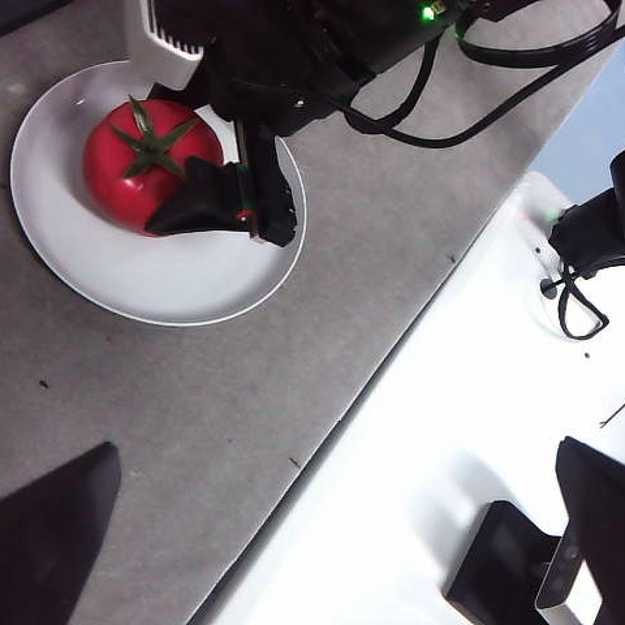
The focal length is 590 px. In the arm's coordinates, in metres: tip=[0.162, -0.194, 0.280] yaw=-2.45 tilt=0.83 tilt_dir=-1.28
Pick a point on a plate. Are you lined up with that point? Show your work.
Plate: at (176, 279)
Going straight down, the gripper lands at: (169, 520)
Error right in the picture ≈ -0.013 m
Error up in the picture ≈ 0.148 m
Picture right, in the arm's axes = (cos(yaw), sin(yaw)) = (cos(-2.45), sin(-2.45)) = (-0.770, -0.638)
Picture up, in the arm's axes = (-sin(yaw), cos(yaw)) = (0.638, -0.770)
Move = error right · picture right + error up · picture up = -0.013 · (-0.770, -0.638) + 0.148 · (0.638, -0.770) = (0.104, -0.106) m
New position = tip + move = (0.162, -0.194) + (0.104, -0.106) = (0.266, -0.300) m
Distance to move = √(0.104² + (-0.106)²) = 0.148 m
Lined up (within 0.02 m)? 0.148 ≥ 0.02, so no
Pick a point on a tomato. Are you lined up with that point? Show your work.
Tomato: at (150, 162)
Going straight down, the gripper lands at: (169, 520)
Error right in the picture ≈ -0.039 m
Error up in the picture ≈ 0.192 m
Picture right, in the arm's axes = (cos(yaw), sin(yaw)) = (cos(-2.45), sin(-2.45)) = (-0.770, -0.638)
Picture up, in the arm's axes = (-sin(yaw), cos(yaw)) = (0.638, -0.770)
Move = error right · picture right + error up · picture up = -0.039 · (-0.770, -0.638) + 0.192 · (0.638, -0.770) = (0.153, -0.123) m
New position = tip + move = (0.162, -0.194) + (0.153, -0.123) = (0.315, -0.317) m
Distance to move = √(0.153² + (-0.123)²) = 0.196 m
Lined up (within 0.02 m)? 0.196 ≥ 0.02, so no
